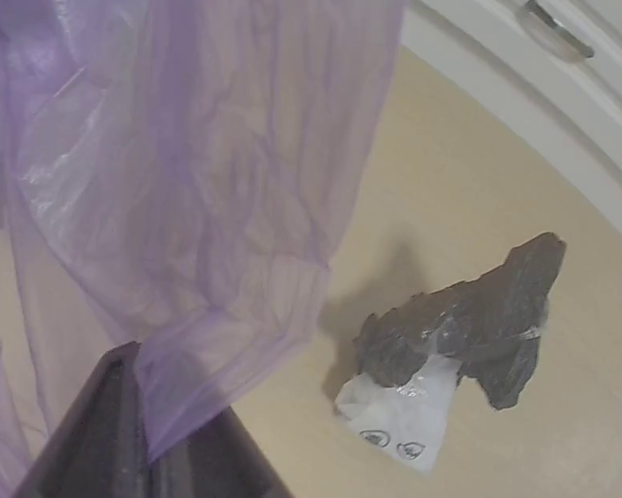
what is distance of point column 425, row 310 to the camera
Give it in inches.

That's 12.4 inches.

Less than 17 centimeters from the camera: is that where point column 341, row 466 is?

No.

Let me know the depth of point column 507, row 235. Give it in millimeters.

Roughly 542 millimeters from the viewpoint.

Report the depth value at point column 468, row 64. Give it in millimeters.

I'd estimate 579 millimeters.

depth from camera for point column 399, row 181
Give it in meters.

The depth is 0.489 meters.

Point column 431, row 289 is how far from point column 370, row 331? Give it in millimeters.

Roughly 160 millimeters in a straight line.

